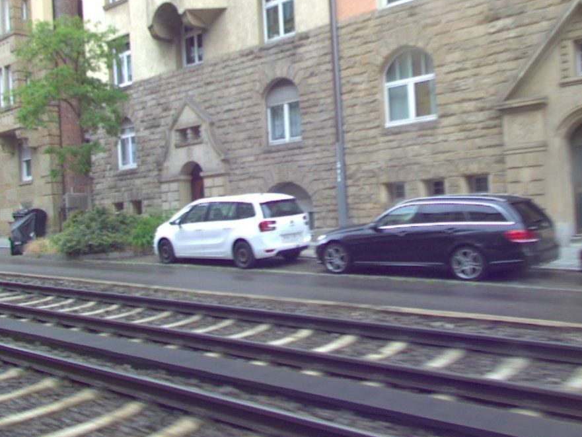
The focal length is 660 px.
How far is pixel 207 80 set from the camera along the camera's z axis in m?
22.6

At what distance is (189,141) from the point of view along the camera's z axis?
75.7 ft

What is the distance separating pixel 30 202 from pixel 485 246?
982 inches

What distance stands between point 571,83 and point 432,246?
5.75 meters

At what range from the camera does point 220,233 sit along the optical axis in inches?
612

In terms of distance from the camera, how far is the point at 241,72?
2156 centimetres

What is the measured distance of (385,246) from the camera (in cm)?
1276

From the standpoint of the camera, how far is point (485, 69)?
16.2 meters

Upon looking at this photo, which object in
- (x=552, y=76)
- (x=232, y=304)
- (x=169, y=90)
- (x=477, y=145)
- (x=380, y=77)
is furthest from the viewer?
(x=169, y=90)

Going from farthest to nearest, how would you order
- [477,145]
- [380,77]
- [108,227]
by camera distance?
[108,227]
[380,77]
[477,145]

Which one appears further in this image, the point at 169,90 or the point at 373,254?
the point at 169,90

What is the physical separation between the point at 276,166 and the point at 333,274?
26.6ft

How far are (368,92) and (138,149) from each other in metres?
10.6

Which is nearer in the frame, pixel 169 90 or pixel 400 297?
pixel 400 297

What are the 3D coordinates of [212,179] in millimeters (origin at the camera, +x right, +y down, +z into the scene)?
(-2679, -1296, 22345)

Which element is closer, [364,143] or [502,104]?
[502,104]

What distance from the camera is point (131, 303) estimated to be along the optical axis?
1042 centimetres

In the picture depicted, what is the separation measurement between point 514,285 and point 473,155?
6211 mm

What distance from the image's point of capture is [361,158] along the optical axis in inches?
735

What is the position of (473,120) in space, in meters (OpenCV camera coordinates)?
(4.55, -2.37, 16.43)

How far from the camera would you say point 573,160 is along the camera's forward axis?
1550cm

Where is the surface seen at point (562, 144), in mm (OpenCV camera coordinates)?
(6234, -1650, 15149)

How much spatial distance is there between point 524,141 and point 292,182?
778 centimetres
